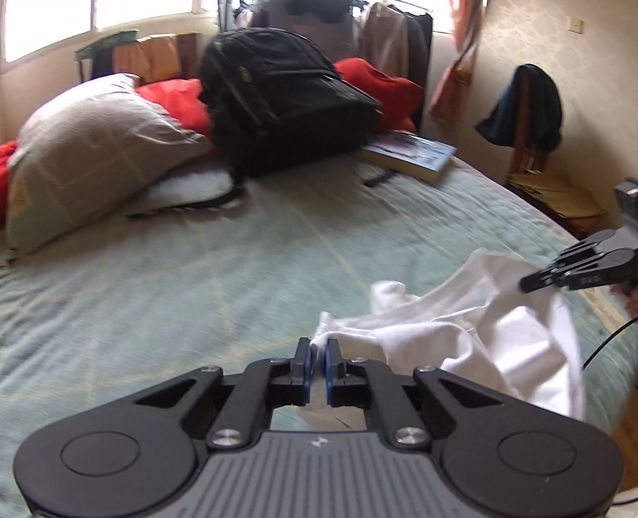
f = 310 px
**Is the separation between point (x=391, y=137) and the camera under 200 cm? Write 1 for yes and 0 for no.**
1

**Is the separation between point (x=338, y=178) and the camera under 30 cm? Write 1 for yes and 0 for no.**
0

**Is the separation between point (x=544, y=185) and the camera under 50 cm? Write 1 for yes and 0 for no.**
0

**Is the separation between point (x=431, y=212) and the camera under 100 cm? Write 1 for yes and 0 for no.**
1

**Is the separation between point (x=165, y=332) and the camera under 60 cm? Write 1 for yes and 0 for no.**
1

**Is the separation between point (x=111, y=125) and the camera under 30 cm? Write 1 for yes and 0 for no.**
0

